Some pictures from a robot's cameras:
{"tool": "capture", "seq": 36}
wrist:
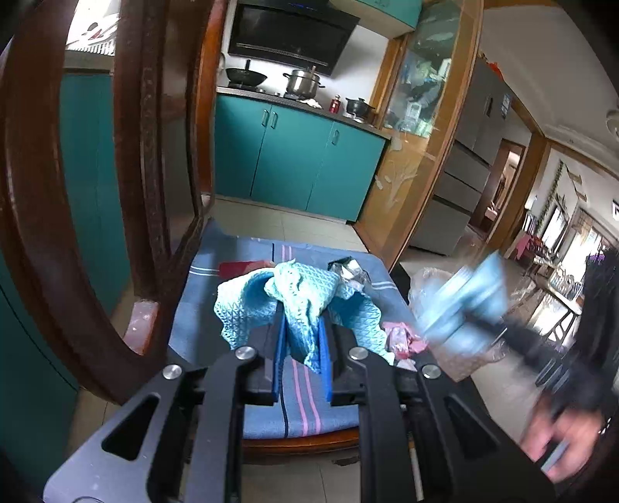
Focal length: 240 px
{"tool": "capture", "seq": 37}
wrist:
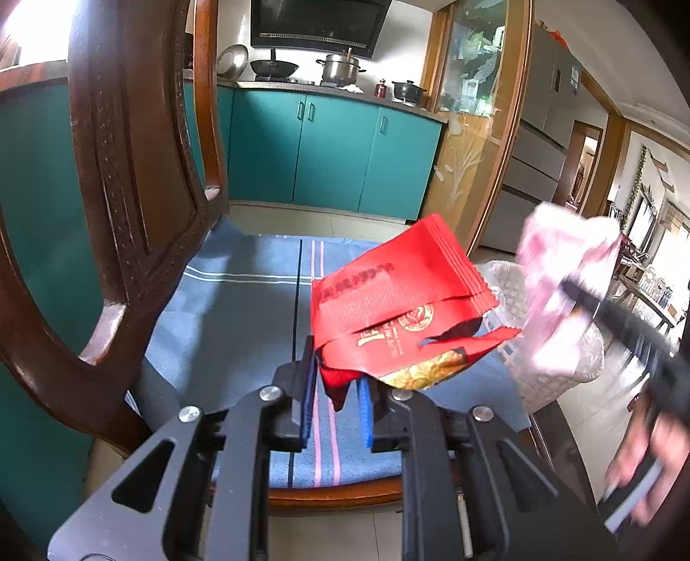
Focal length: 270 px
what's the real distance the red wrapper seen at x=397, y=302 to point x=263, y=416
~0.06 meters
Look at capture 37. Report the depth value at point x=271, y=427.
~0.07 meters
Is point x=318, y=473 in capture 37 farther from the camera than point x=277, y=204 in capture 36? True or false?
False
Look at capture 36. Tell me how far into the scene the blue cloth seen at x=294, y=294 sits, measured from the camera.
~0.10 meters
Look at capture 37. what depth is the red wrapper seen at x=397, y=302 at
~0.09 meters
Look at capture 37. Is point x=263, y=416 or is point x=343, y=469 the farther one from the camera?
Point x=343, y=469
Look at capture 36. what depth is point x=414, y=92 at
~1.25 meters
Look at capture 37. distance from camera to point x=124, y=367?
~0.14 meters
